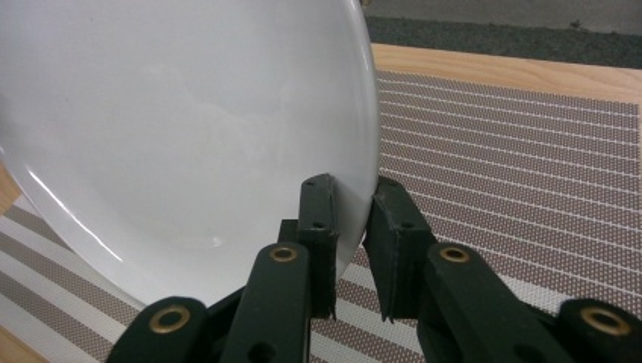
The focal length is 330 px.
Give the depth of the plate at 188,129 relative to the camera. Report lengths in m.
Roughly 0.132 m
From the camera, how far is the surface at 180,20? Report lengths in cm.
Roughly 10.7 cm
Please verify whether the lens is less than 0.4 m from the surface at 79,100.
Yes
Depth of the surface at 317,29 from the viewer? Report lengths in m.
Roughly 0.082 m
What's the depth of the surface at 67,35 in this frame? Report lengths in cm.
Roughly 13.9 cm
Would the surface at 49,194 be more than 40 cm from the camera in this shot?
No
